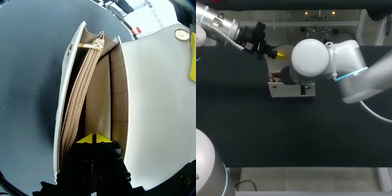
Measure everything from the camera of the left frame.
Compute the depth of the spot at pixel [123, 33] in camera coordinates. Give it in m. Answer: About 0.367 m.
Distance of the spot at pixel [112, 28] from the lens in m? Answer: About 0.298 m.
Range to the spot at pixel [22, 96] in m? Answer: About 0.110 m.
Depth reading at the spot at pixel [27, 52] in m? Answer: About 0.109 m.
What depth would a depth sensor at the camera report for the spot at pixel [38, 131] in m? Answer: About 0.127 m.
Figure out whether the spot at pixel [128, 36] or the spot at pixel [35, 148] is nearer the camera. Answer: The spot at pixel [35, 148].
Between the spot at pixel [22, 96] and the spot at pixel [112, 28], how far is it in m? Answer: About 0.419 m.
